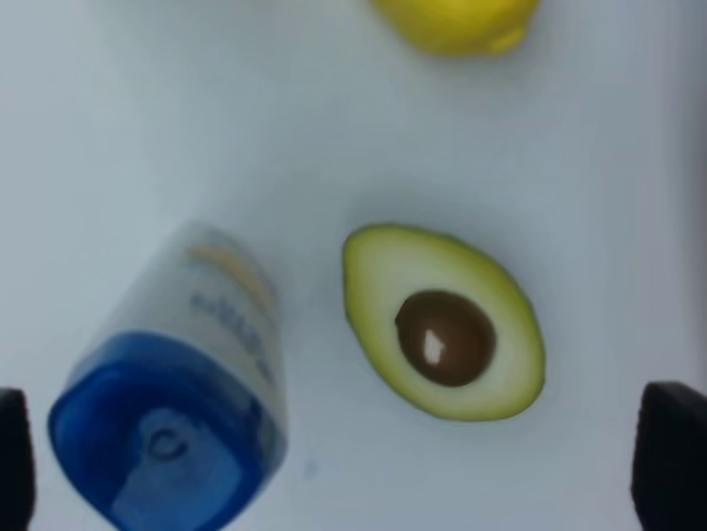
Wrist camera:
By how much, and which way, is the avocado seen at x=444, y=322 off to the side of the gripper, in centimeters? right: 4.3 cm
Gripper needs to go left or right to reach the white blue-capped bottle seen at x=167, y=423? left
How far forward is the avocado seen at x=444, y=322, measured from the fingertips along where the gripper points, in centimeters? 14.3 cm
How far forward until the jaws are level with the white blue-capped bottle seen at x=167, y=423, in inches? 1.1 in
